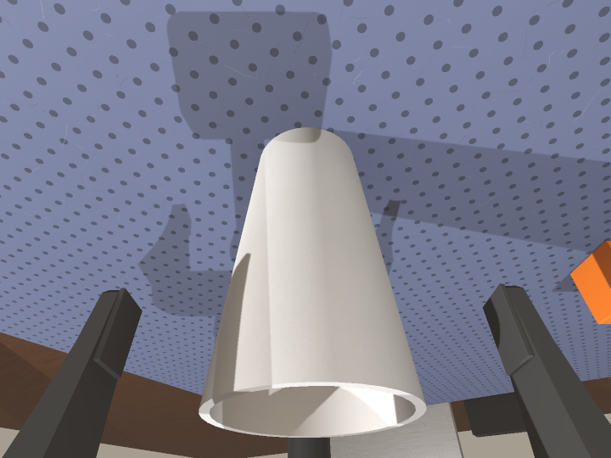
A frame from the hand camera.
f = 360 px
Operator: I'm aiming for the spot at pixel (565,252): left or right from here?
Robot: right
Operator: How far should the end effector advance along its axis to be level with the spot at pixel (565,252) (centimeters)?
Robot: ~9.0 cm
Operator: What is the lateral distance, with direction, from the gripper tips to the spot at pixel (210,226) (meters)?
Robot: left 0.058 m
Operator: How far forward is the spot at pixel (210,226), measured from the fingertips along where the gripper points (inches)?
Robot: ~3.4 in
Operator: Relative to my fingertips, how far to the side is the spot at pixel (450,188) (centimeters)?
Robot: right 7.6 cm
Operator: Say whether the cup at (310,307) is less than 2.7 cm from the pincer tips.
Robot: yes
